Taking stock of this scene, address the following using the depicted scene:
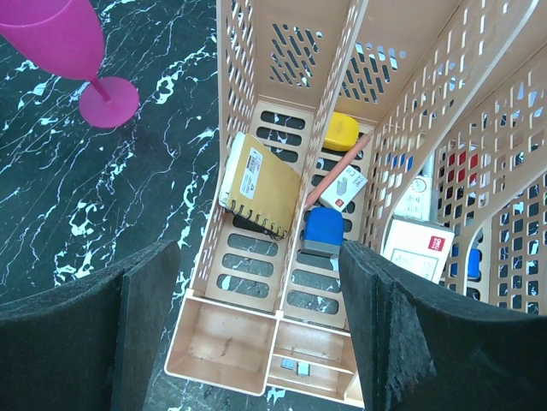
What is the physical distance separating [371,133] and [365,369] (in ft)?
1.187

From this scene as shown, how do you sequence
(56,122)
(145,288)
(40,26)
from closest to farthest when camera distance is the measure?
(145,288) → (40,26) → (56,122)

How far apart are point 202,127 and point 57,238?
8.44 inches

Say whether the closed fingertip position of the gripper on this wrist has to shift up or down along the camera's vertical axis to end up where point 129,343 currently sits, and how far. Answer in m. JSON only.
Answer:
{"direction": "down", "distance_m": 0.023}

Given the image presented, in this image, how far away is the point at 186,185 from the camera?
407 mm

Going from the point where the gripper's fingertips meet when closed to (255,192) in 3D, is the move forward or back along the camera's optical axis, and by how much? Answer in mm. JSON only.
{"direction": "forward", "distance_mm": 192}

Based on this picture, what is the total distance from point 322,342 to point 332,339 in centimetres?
1.1

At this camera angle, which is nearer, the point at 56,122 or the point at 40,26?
the point at 40,26

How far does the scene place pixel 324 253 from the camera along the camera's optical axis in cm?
37.0

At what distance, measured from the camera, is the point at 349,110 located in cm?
41.3

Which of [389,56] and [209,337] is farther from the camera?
[209,337]

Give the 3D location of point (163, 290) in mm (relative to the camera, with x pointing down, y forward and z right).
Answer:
(32, 131, -43)

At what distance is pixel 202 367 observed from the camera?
31.6cm

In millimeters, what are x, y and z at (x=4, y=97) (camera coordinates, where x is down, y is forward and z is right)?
(-142, 425, -344)

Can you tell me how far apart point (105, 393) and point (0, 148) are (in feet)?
1.478

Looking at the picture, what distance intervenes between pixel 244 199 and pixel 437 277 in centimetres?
19.1

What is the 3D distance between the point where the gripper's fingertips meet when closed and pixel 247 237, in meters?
0.244

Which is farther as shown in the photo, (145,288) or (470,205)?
(470,205)

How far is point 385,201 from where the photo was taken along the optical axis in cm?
32.8

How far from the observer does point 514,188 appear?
264 mm

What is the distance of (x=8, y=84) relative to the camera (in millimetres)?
430

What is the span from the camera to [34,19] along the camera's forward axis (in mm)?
316

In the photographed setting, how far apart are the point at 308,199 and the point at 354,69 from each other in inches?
5.97

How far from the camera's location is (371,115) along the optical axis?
411 mm

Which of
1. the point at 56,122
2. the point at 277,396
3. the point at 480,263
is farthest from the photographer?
the point at 56,122

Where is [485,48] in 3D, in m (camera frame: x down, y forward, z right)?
(-0.097, 0.201, 0.127)

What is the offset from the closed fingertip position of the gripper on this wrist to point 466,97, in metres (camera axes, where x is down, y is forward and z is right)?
(-0.086, 0.059, 0.128)
